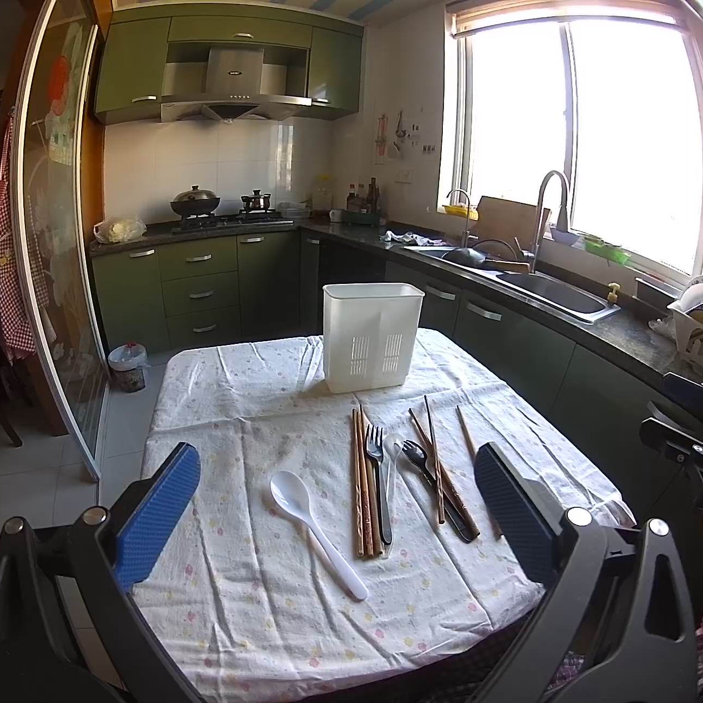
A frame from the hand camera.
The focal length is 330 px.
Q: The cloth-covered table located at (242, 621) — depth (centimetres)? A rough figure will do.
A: Roughly 20 centimetres
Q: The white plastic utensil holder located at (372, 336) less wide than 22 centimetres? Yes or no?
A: Yes
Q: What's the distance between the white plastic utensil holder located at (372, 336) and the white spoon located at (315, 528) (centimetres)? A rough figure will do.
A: Roughly 28 centimetres
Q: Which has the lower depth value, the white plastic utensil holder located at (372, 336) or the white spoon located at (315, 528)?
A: The white spoon
